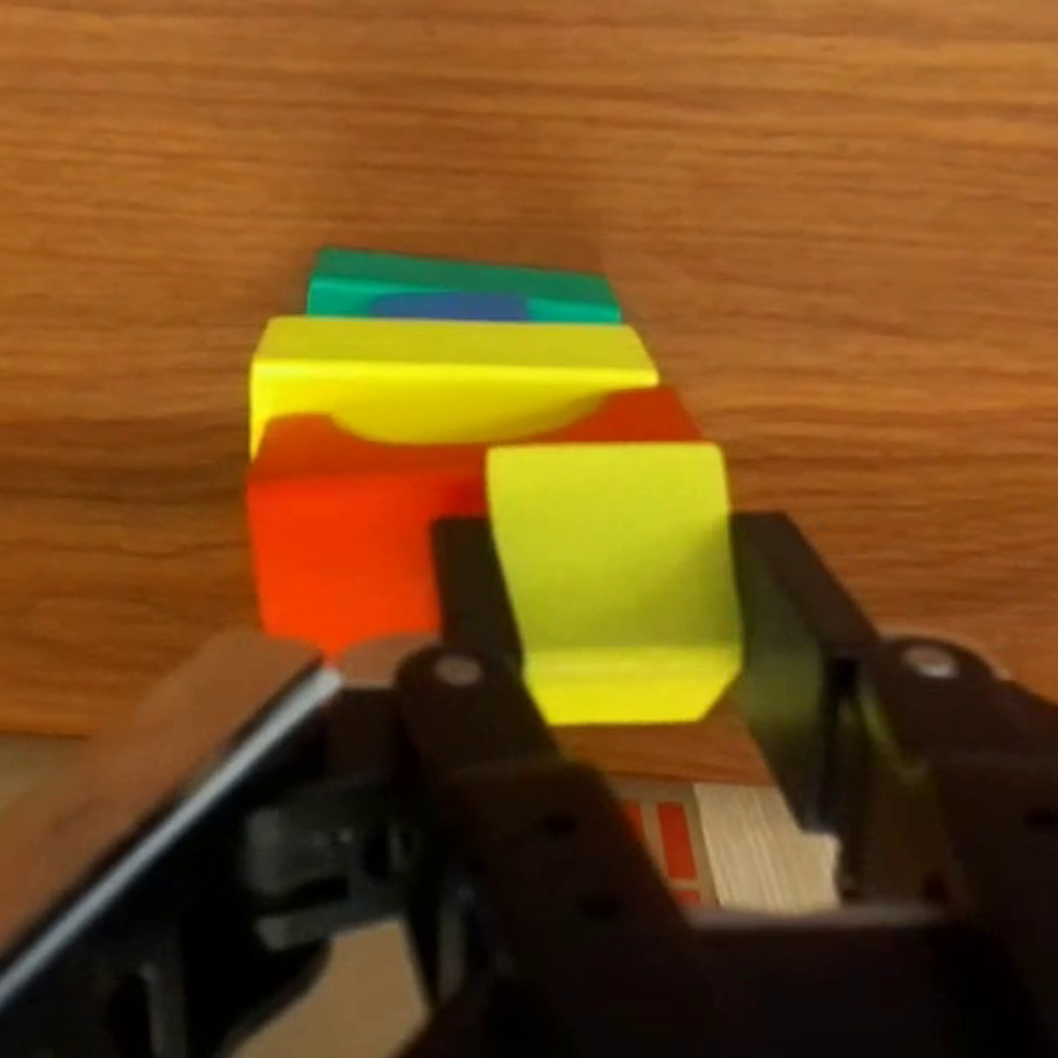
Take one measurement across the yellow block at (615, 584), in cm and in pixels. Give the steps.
Physical size: about 3.5 cm
Edge pixels: (602, 444), (629, 723)
Size in the image = sqrt((629 - 602)^2 + (723 - 444)^2) = 280 px
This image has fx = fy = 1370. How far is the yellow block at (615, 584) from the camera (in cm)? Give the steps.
Depth = focal length * physical size / size in the image = 1370 * 3.5 / 280 = 17.1 cm
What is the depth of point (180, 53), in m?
0.289
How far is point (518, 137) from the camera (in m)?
0.292
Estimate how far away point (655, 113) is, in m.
0.289
